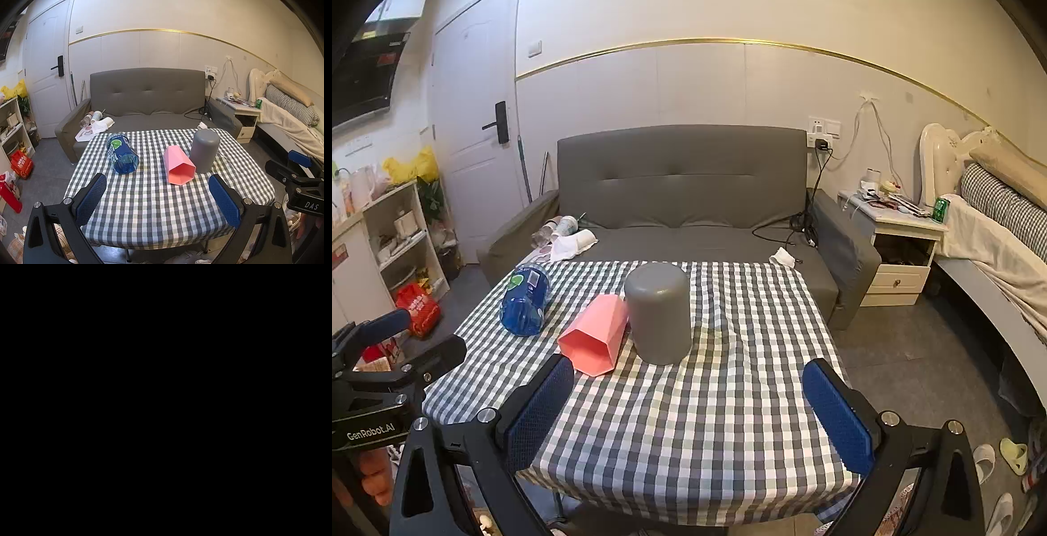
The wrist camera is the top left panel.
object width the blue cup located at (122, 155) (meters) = 0.064
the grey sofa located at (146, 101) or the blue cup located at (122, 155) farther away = grey sofa
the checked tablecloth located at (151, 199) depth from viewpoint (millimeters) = 248
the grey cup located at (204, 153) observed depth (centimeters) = 28.0
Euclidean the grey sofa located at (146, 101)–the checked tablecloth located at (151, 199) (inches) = 40.3
